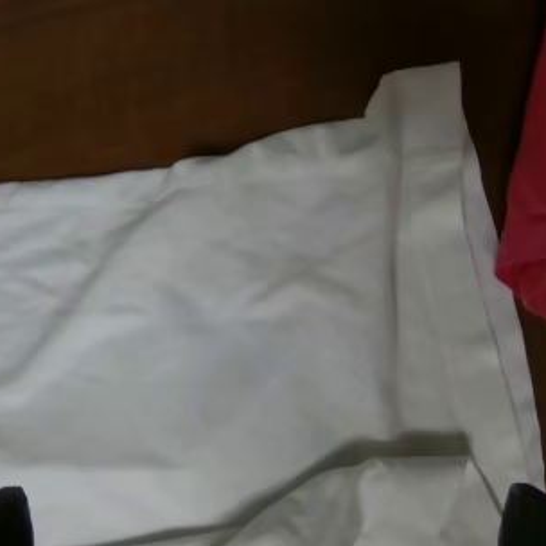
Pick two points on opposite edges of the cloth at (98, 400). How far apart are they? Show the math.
Physical span ≈ 19.3 cm
Edges: (67, 180), (119, 541)
Span in pixels = √((119 - 67)² + (541 - 180)²) = 365 px
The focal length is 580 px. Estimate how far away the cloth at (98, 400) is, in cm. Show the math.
Depth = focal length × physical span / span in pixels = 580 × 19.3 / 365 = 30.7 cm
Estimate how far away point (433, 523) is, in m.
0.27
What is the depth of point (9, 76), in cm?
31.5
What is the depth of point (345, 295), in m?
0.29
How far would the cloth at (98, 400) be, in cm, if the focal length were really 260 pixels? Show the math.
Depth = focal length × physical span / span in pixels = 260 × 19.3 / 365 = 13.7 cm
